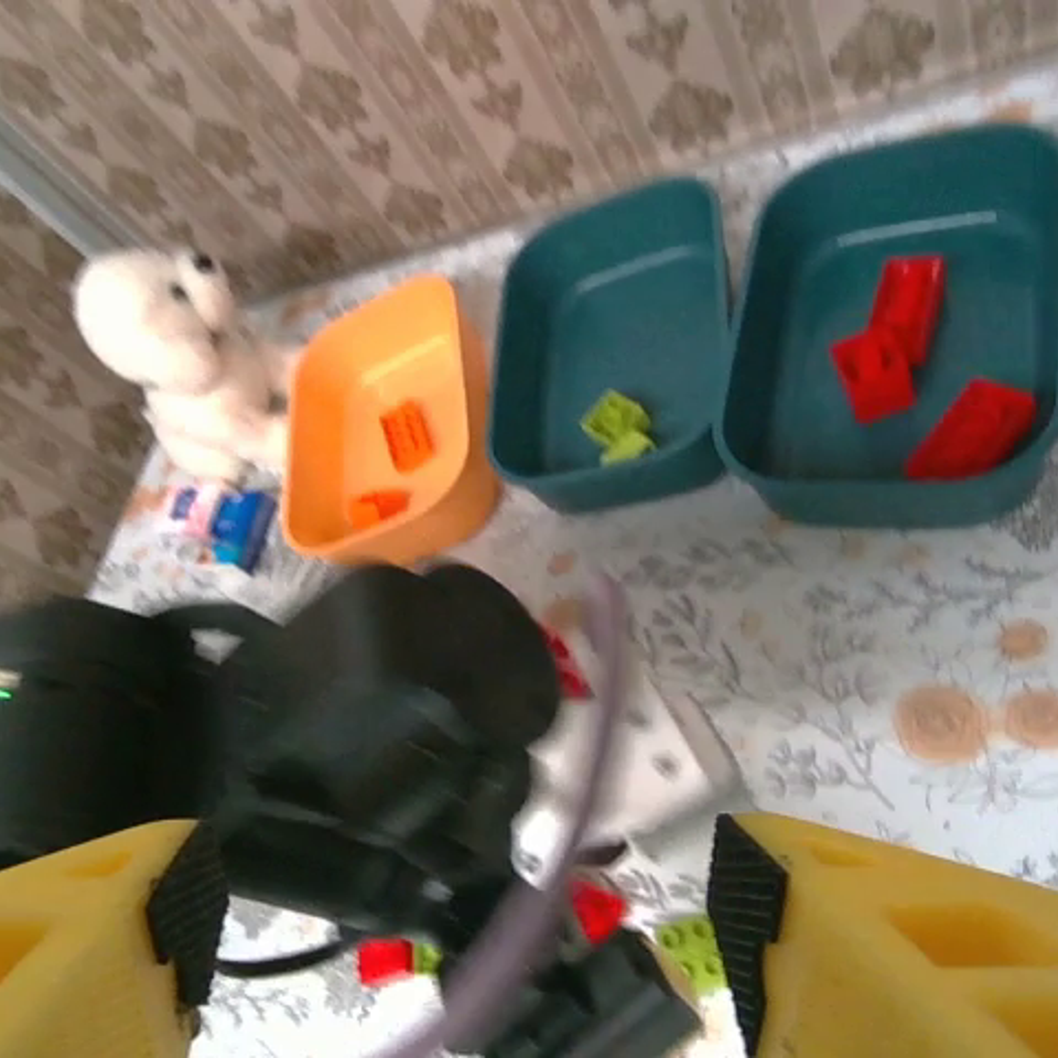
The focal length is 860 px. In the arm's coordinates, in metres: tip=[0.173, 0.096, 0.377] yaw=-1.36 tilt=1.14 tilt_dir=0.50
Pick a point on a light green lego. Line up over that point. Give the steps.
Light green lego: at (686, 937)
Where the gripper would land: (935, 1054)
Error right in the image ≈ -0.091 m
Error up in the image ≈ 0.051 m
Image right, in the arm's axes = (cos(yaw), sin(yaw)) = (cos(-1.36), sin(-1.36)) = (0.209, -0.978)
Image up, in the arm's axes = (-sin(yaw), cos(yaw)) = (0.978, 0.209)
Move = error right * image right + error up * image up = -0.091 * (0.209, -0.978) + 0.051 * (0.978, 0.209) = (0.031, 0.100) m
New position = tip + move = (0.173, 0.096) + (0.031, 0.100) = (0.204, 0.196) m
Length of the move = sqrt(0.031^2 + 0.100^2) = 0.105 m
Already lined up (within 0.02 m)? 0.105 >= 0.02, so no
